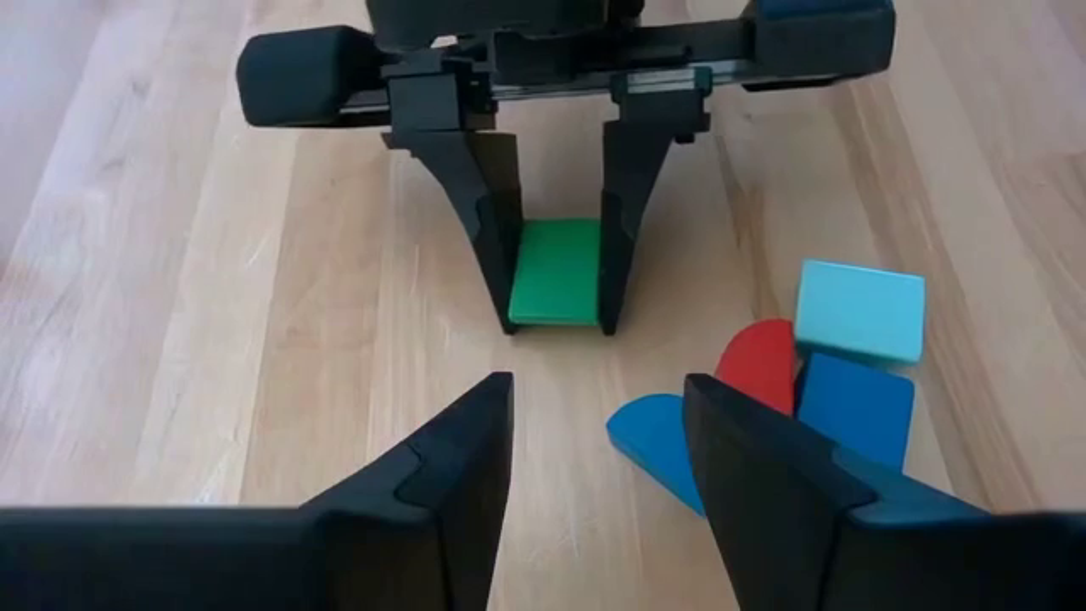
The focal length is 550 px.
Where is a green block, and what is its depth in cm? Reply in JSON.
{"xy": [555, 287], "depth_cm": 18.3}
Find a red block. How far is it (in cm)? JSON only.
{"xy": [755, 370], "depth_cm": 15.5}
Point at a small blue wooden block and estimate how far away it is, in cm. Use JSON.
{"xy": [854, 397], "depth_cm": 15.6}
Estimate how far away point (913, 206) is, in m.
0.198
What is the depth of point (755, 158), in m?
0.216
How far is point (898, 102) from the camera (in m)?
0.216
